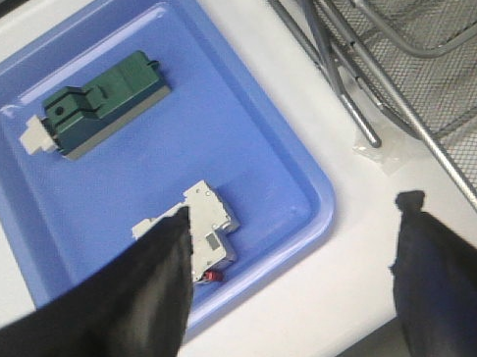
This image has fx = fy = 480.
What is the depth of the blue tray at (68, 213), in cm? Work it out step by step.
Physical size ~ 25.7 cm
Edges: (14, 253), (260, 89)
Size in pixels = sqrt((260 - 14)**2 + (253 - 89)**2) = 296 px
Depth = focal length * physical size / size in pixels = 480 * 25.7 / 296 = 41.7 cm
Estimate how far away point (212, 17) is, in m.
0.506
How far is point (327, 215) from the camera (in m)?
0.386
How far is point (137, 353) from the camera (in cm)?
8.3
